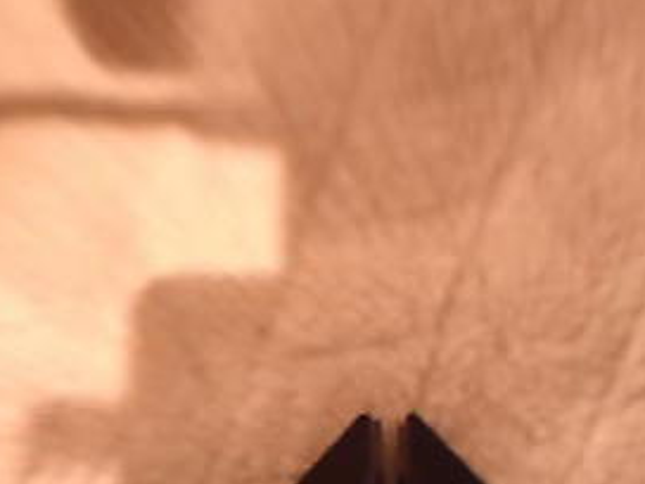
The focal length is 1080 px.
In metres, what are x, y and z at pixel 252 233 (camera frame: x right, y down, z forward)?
(-0.010, -0.001, 0.152)

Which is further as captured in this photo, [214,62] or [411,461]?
[214,62]

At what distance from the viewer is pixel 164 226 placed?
15.5cm

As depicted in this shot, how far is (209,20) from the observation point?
0.156 meters

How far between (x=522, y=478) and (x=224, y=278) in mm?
49

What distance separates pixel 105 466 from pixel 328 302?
0.130 feet

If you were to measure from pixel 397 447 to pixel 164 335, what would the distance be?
0.042 meters

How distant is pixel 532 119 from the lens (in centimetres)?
14.5

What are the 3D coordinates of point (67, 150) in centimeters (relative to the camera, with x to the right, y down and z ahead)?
(-3.7, -1.3, 15.9)

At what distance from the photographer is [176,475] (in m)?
0.153

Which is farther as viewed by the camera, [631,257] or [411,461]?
[631,257]

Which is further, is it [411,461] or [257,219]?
[257,219]

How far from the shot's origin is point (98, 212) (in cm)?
15.8

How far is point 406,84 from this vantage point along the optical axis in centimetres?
14.9

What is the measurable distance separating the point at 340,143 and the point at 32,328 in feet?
0.172

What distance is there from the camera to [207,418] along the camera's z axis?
5.99 inches

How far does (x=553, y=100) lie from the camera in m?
0.144

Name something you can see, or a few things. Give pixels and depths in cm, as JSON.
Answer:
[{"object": "towel", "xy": [617, 124], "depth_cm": 14.2}]
